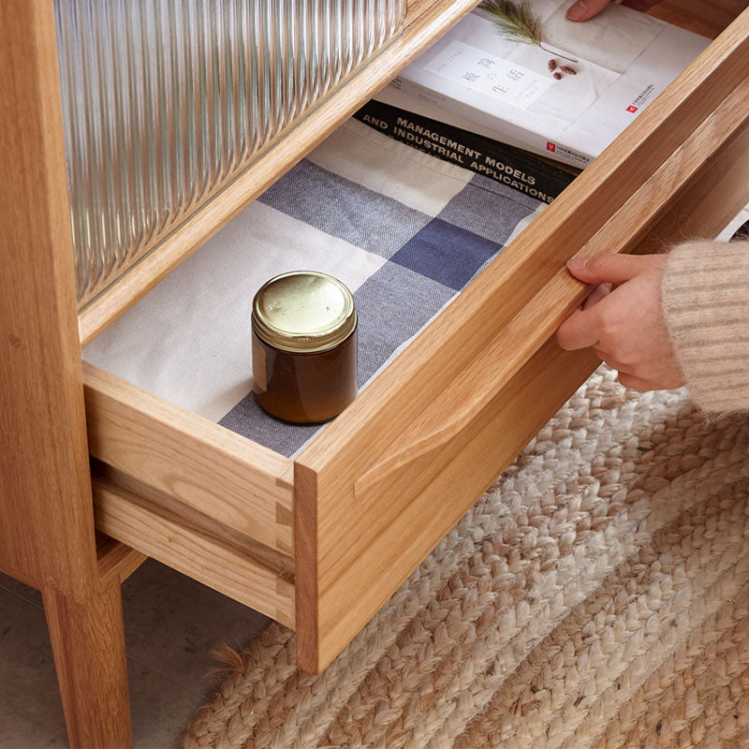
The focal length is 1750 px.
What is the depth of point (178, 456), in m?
1.074
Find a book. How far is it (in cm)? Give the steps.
Pixel: (470, 151)
Endpoints: (359, 110), (565, 186)
Size in pixels = √((565 - 359)² + (186 - 110)²) = 220 px
True size ≈ 18.1 cm
Distance from the camera = focal length · true size / size in pixels = 1750 · 18.1 / 220 = 144.0 cm
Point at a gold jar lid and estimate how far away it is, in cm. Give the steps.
Pixel: (303, 312)
Endpoints: (252, 312), (355, 311)
Size in pixels = √((355 - 252)² + (312 - 311)²) = 103 px
True size ≈ 7.0 cm
Distance from the camera = focal length · true size / size in pixels = 1750 · 7.0 / 103 = 118.9 cm
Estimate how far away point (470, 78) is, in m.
1.474
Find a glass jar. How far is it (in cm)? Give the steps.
Pixel: (304, 347)
Endpoints: (302, 271), (304, 422)
Size in pixels = √((304 - 302)² + (422 - 271)²) = 151 px
True size ≈ 10.4 cm
Distance from the camera = focal length · true size / size in pixels = 1750 · 10.4 / 151 = 120.5 cm
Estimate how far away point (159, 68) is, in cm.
106.6
